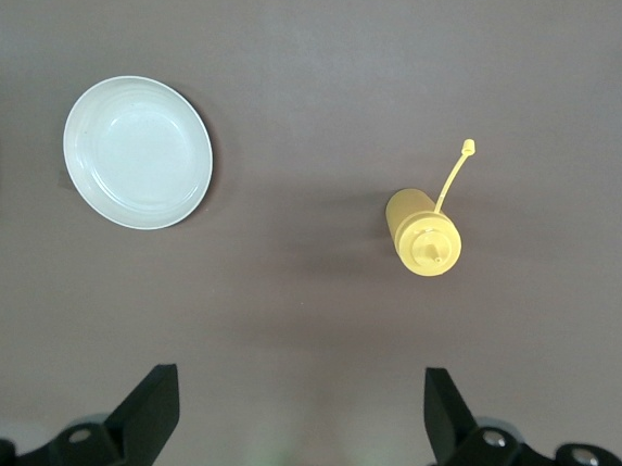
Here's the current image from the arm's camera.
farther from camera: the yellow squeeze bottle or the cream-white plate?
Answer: The cream-white plate.
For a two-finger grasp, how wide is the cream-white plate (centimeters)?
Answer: Approximately 19.6 cm.
